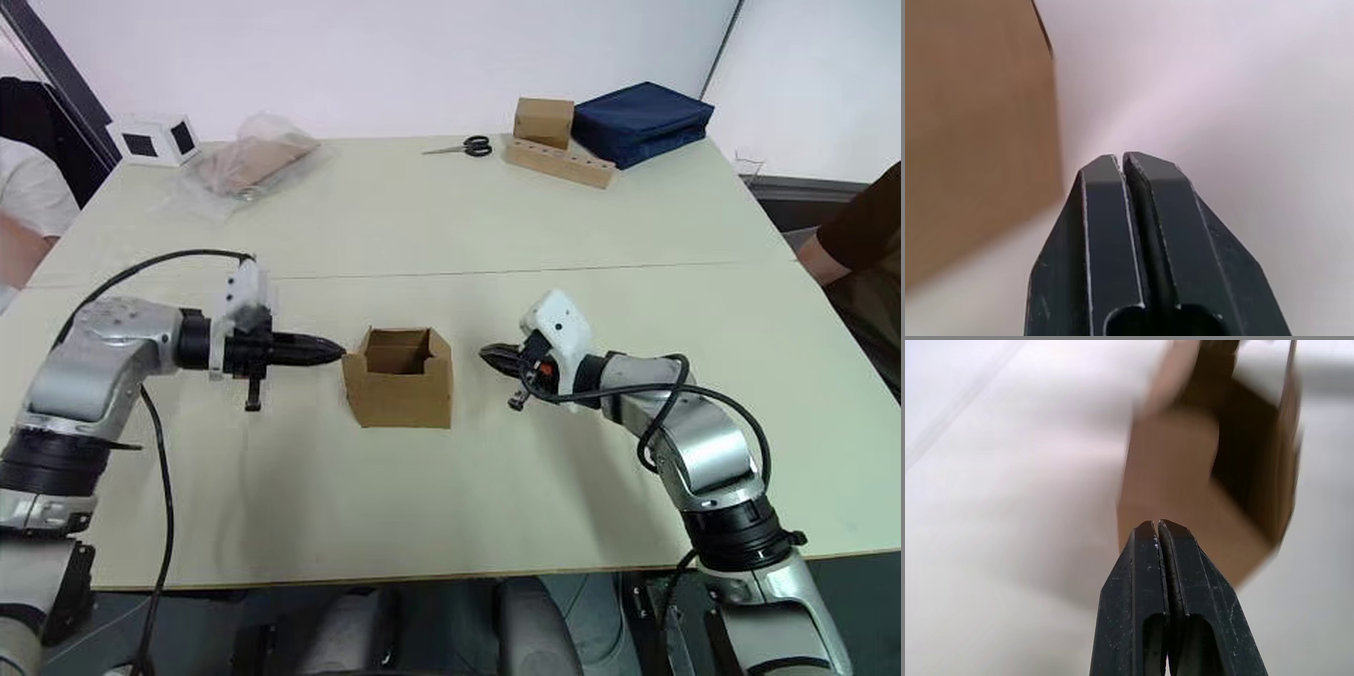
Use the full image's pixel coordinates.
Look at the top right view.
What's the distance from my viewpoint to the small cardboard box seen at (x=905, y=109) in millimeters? 105
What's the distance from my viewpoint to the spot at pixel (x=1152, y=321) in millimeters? 63
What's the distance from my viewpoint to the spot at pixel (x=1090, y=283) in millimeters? 62
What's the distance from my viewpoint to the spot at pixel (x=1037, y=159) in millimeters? 138
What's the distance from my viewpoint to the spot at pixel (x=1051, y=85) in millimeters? 122
